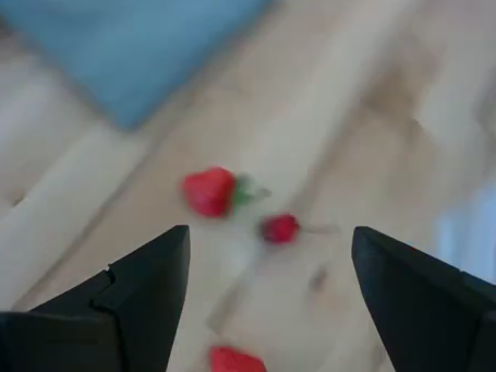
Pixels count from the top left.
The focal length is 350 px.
From the hand's current position, the cherry located at column 280, row 229 is to the right.
The small strawberry located at column 210, row 190 lies roughly 10.7 cm from the fingertips.
The distance between the lens and the cherry located at column 280, row 229 is 22.6 cm.
